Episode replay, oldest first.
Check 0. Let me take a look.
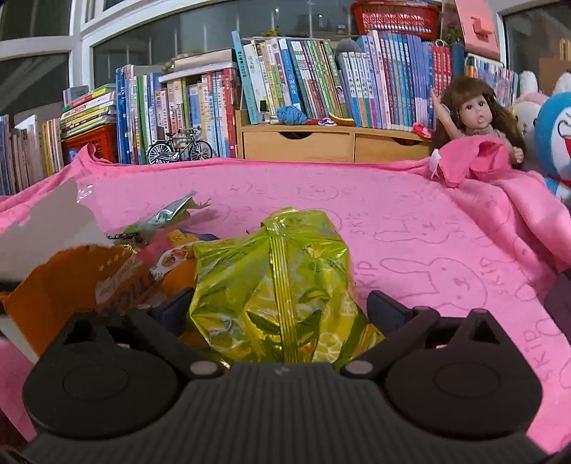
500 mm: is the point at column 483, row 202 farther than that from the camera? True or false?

False

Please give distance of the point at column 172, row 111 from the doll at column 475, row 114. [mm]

Just about 679 mm.

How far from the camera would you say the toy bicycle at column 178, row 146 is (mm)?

That's 618 mm.

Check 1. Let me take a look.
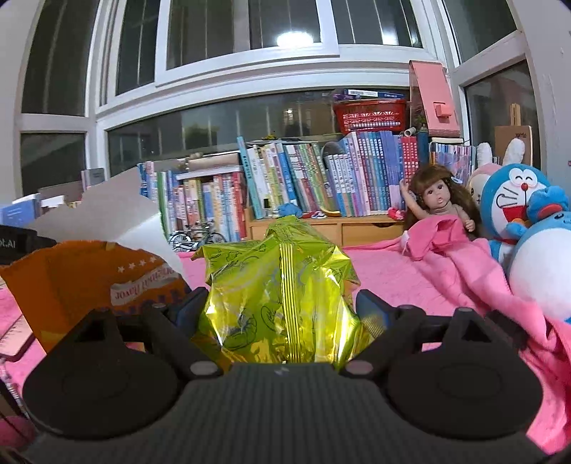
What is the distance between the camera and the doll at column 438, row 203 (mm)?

Maybe 534 mm.

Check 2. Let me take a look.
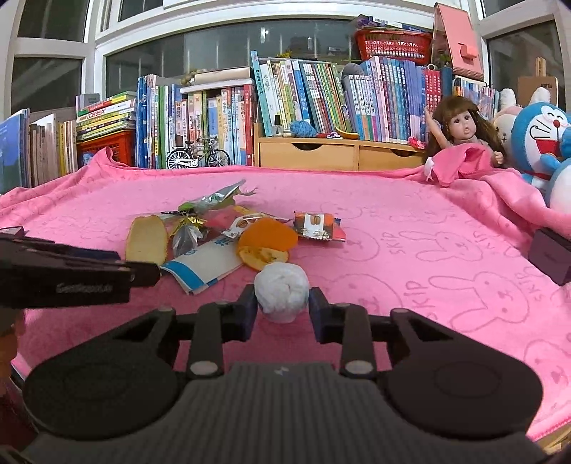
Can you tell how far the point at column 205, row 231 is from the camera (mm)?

About 265 mm.

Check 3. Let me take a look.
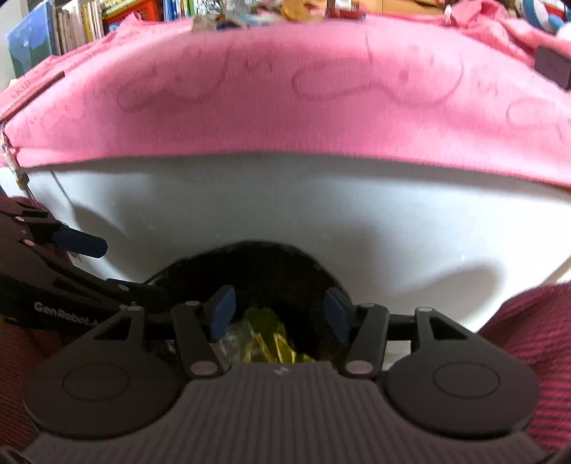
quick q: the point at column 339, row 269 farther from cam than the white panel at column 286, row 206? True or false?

True

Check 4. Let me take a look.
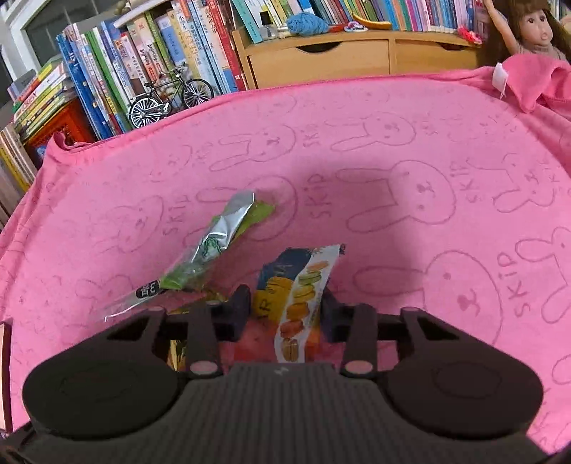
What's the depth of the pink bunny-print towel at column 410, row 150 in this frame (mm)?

About 242 mm from the camera.

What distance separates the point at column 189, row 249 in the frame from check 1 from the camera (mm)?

Looks like 757 mm.

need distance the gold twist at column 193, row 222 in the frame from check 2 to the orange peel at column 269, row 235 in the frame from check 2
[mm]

They're about 83 mm apart.

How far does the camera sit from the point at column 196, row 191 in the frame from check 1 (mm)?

The point at column 196, row 191 in the frame from check 1 sits about 770 mm away.

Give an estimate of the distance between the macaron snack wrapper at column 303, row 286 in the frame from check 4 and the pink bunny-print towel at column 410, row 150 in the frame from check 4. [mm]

They're about 197 mm apart.

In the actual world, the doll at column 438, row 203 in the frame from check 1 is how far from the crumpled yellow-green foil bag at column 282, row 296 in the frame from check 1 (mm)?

It comes to 549 mm.

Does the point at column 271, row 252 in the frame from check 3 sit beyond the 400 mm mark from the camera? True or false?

False

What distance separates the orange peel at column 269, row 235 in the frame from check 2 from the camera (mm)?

About 226 mm from the camera.

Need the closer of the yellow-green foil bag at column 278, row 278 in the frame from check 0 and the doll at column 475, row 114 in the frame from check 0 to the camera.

Should be the yellow-green foil bag.

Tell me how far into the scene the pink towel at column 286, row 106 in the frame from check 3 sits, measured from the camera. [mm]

149 mm.

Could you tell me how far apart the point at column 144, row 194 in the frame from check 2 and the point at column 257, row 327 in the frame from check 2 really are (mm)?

Just about 416 mm.

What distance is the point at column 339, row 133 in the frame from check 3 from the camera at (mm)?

Its depth is about 154 mm.

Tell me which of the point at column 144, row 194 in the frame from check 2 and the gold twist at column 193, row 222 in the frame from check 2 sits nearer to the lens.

The gold twist at column 193, row 222 in the frame from check 2, I think.

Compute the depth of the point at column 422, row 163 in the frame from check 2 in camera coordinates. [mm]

Roughly 600 mm.

